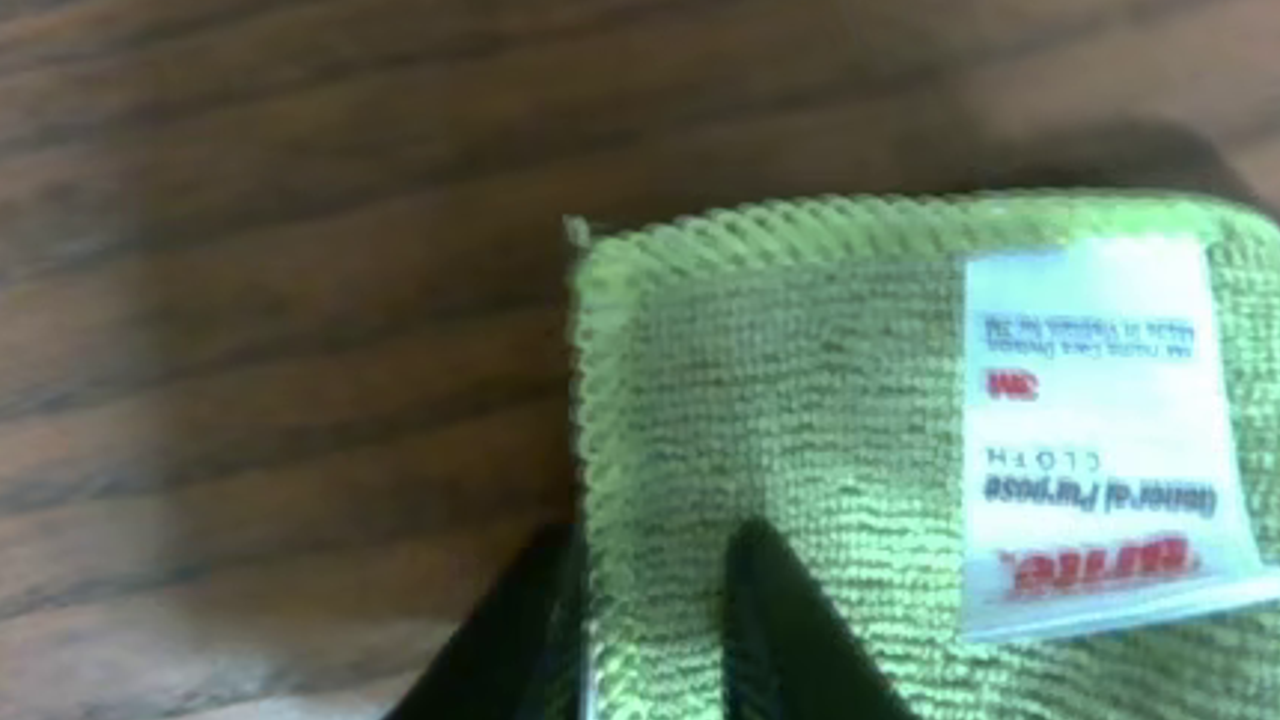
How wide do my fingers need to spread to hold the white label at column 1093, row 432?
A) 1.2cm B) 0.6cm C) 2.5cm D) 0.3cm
C)
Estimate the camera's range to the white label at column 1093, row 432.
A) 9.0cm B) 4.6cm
A)
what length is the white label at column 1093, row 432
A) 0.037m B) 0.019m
A)
